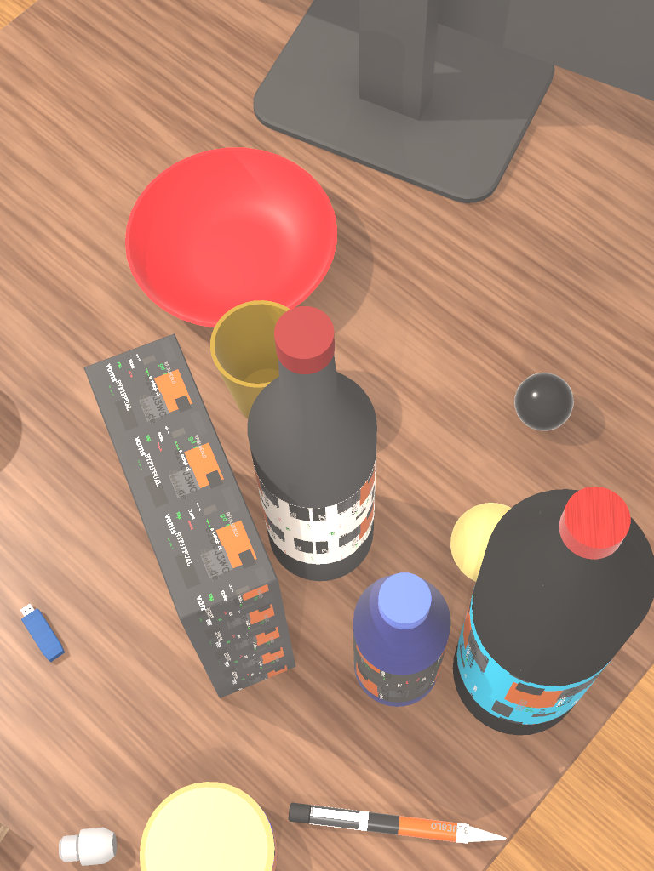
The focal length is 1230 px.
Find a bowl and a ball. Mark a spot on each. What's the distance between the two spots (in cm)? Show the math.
Bowl: at (230, 234), depth: about 98.9 cm
Ball: at (543, 401), depth: about 88.3 cm
Gap in the image plane: about 27.0 cm
Depth gap = 98.9 - 88.3 = 10.6 cm
Distance = sqrt(gap in the image plane^2 + depth gap^2) = sqrt(27.0^2 + 10.6^2) = 29.0 cm
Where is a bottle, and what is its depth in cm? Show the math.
Position in the image: (314, 453)
Edges: (249, 443), (375, 443)
Apparent size = 375 - 249 = 126 px
Real size: about 7.3 cm
Distance = focal length * real size / apparent size = 1230 * 7.3 / 126 = 71.3 cm
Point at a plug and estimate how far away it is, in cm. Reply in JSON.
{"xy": [42, 633], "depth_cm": 85.7}
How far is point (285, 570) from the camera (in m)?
0.879
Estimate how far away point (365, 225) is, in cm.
99.4
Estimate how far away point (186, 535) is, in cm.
67.3
